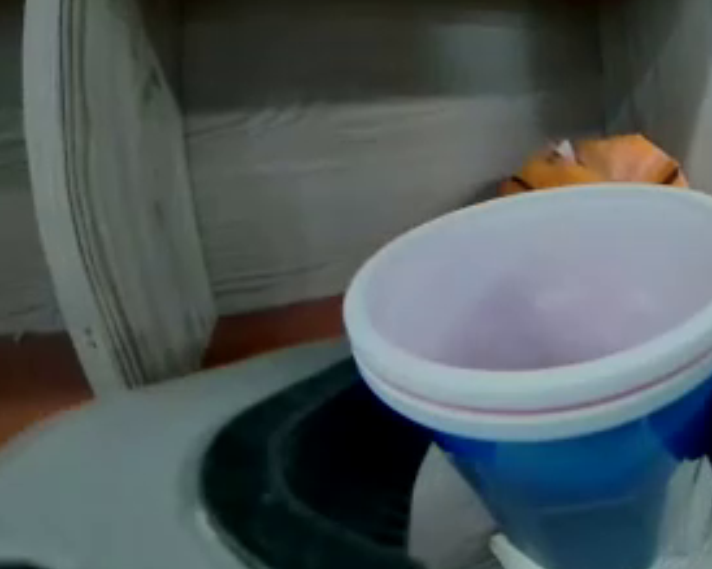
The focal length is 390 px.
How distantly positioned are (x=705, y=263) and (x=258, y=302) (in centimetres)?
24.5

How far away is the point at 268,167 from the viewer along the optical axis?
24.1cm

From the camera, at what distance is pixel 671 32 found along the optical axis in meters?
0.157

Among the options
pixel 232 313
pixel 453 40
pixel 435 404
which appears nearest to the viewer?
pixel 435 404

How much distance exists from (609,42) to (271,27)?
24.8cm

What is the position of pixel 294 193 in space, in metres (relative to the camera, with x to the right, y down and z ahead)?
(-0.038, -0.052, 0.248)

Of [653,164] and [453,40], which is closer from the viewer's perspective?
[653,164]

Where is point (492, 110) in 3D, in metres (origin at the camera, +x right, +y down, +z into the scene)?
(0.088, -0.118, 0.243)

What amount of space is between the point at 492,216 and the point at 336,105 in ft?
0.526

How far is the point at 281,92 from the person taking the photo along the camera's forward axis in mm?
225

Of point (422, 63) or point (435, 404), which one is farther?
point (422, 63)

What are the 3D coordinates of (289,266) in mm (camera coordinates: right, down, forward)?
(-40, -10, 265)

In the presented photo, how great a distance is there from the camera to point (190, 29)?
0.674 ft

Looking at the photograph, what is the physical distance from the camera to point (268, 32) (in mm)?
211

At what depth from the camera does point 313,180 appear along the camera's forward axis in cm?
24.7

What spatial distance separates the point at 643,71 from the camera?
0.194 m

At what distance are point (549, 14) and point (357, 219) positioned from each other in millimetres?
207

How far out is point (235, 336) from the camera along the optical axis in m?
0.248

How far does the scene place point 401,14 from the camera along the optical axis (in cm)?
21.2

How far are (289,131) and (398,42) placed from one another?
8.7 cm

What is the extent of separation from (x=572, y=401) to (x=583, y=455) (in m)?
0.021

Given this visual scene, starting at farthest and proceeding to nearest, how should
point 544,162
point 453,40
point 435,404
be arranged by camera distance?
1. point 453,40
2. point 544,162
3. point 435,404
